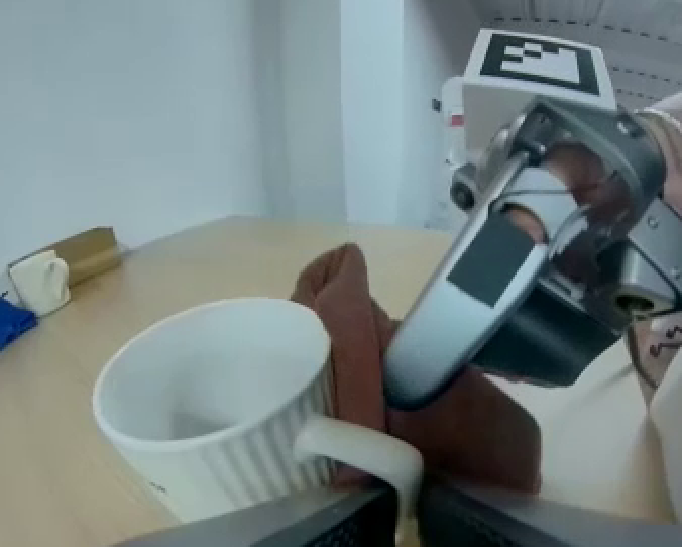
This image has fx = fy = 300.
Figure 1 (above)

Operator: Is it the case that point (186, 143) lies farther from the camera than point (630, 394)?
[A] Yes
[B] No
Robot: [A] Yes
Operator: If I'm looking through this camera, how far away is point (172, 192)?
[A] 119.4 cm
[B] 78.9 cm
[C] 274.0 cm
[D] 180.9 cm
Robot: [B] 78.9 cm
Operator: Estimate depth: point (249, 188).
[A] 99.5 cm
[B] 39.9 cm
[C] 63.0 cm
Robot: [A] 99.5 cm
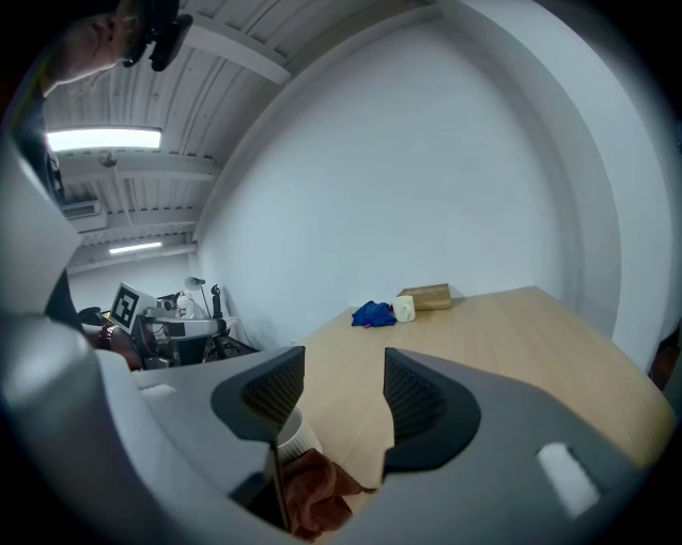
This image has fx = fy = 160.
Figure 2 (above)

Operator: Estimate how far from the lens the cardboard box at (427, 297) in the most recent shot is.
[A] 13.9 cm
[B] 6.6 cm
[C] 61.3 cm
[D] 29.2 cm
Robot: [C] 61.3 cm
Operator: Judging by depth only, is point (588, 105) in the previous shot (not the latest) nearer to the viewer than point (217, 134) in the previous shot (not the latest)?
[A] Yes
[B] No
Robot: [A] Yes
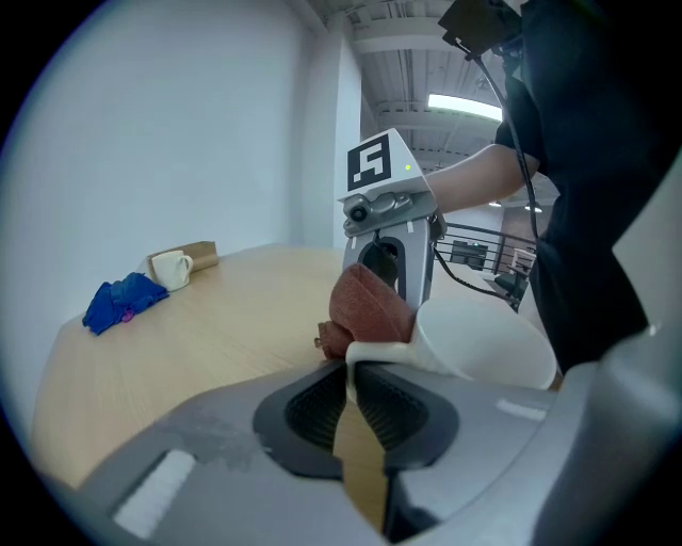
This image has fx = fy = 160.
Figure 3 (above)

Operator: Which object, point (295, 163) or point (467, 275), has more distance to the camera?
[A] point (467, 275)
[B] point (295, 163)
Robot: [B] point (295, 163)
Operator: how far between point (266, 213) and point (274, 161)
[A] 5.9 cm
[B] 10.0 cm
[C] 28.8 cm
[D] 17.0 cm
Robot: [C] 28.8 cm
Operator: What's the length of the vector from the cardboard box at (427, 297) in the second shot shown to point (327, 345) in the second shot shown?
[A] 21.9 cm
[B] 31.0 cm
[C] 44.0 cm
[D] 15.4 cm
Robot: [C] 44.0 cm
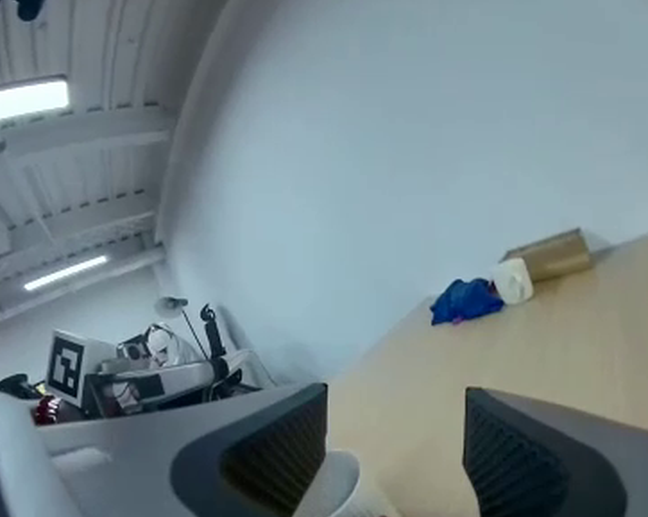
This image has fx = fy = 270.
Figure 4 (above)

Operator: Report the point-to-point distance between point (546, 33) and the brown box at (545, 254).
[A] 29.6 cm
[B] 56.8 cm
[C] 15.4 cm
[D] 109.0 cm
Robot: [B] 56.8 cm
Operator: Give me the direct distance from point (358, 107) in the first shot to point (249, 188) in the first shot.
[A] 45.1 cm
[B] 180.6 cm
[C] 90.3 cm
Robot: [A] 45.1 cm
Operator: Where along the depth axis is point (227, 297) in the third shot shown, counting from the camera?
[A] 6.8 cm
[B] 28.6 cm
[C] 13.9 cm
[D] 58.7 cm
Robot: [B] 28.6 cm
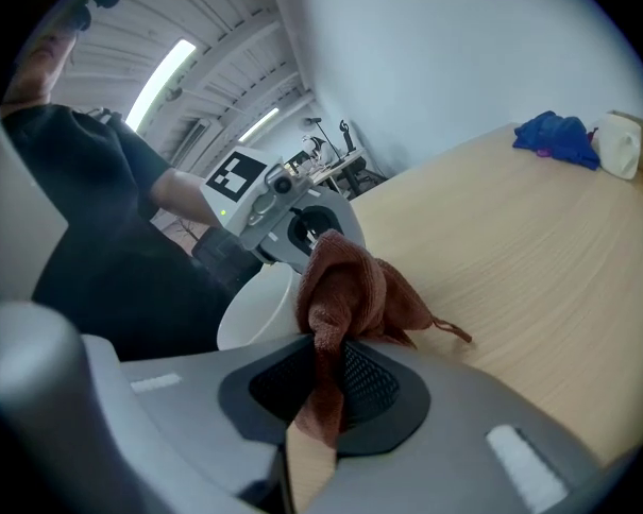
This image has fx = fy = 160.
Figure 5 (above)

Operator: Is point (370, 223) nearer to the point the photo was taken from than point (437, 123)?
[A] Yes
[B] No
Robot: [A] Yes
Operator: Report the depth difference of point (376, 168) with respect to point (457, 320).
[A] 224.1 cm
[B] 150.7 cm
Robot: [A] 224.1 cm
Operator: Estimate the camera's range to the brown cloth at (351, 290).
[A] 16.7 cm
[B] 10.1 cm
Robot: [B] 10.1 cm
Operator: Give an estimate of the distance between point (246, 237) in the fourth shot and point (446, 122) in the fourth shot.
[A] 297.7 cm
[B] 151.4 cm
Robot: [B] 151.4 cm
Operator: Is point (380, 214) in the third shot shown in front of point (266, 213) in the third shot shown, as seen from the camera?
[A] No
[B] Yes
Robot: [B] Yes
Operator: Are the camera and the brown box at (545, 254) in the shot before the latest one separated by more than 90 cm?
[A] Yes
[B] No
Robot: [B] No
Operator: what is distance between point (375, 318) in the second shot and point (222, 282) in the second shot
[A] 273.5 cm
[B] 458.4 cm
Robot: [A] 273.5 cm
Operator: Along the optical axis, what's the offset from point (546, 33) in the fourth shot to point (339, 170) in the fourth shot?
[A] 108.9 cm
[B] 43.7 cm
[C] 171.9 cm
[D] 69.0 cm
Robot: [D] 69.0 cm
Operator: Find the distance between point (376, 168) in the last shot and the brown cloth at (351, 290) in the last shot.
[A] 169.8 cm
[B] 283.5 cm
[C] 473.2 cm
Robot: [B] 283.5 cm
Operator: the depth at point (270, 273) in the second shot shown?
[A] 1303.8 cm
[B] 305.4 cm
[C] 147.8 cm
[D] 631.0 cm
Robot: [C] 147.8 cm
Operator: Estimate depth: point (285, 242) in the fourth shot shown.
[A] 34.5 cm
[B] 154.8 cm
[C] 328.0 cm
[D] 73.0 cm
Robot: [B] 154.8 cm
